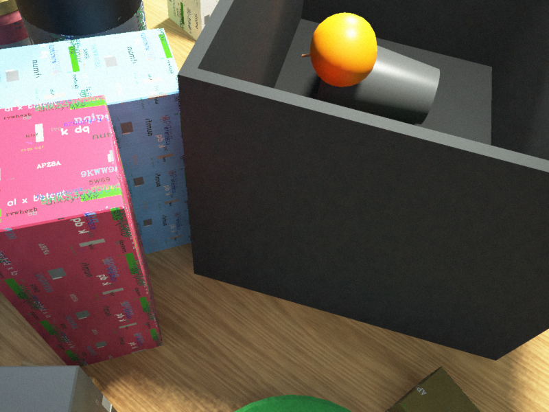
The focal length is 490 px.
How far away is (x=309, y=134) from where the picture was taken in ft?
0.800

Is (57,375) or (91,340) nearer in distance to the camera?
(57,375)

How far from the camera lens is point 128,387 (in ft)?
1.186

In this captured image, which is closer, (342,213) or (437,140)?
(437,140)

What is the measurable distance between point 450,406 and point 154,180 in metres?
0.259

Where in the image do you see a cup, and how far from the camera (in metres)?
(389,89), 0.475 metres

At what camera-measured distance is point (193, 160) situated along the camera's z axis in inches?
11.28

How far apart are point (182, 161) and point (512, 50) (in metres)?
0.417

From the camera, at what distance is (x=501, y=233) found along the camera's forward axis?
268 millimetres

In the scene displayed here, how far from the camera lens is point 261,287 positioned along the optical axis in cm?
40.4

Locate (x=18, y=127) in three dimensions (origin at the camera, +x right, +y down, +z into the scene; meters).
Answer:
(-0.123, -0.038, 0.236)

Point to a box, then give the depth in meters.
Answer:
[73,233], 0.222 meters

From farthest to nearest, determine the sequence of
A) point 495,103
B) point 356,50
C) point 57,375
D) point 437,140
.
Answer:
1. point 495,103
2. point 356,50
3. point 437,140
4. point 57,375

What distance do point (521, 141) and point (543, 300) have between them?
196 mm

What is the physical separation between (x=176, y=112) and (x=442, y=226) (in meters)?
0.170

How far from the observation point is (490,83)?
58.8cm

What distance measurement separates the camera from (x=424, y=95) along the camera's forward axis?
475mm

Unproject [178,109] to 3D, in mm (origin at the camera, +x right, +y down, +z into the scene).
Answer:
(-58, -58, 295)

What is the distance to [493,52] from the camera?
1.935 feet
